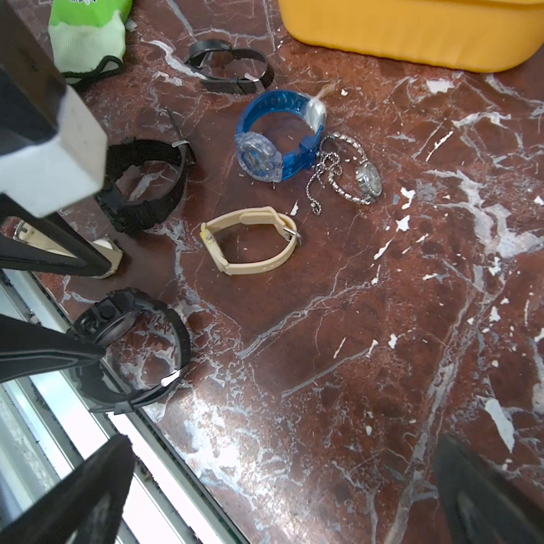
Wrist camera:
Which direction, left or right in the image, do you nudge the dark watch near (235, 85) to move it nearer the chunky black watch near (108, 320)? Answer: Left
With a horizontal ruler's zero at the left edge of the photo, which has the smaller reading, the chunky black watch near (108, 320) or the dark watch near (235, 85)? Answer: The chunky black watch
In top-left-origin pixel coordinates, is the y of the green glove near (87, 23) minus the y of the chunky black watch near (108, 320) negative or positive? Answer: Negative
